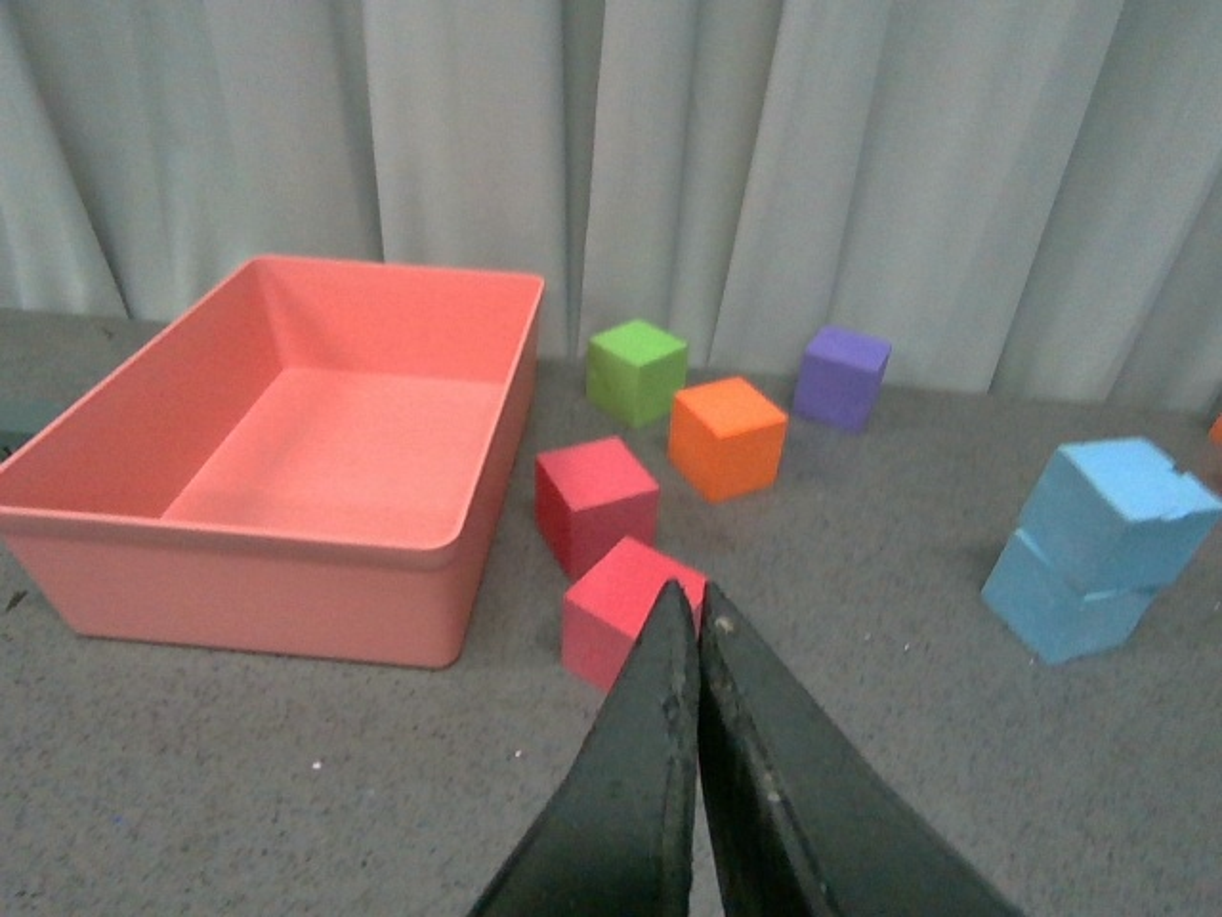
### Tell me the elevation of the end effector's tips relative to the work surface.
~26.8 centimeters

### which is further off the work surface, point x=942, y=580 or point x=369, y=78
point x=369, y=78

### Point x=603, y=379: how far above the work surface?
~2.8 centimeters

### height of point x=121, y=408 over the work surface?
~8.7 centimeters

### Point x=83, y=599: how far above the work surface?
~3.7 centimeters

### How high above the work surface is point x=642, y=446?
~0.0 centimeters

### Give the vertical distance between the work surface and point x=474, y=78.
~23.5 centimeters

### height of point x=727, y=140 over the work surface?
~20.0 centimeters

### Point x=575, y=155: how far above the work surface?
~17.9 centimeters

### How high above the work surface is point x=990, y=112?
~24.1 centimeters

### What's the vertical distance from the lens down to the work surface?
~34.2 centimeters

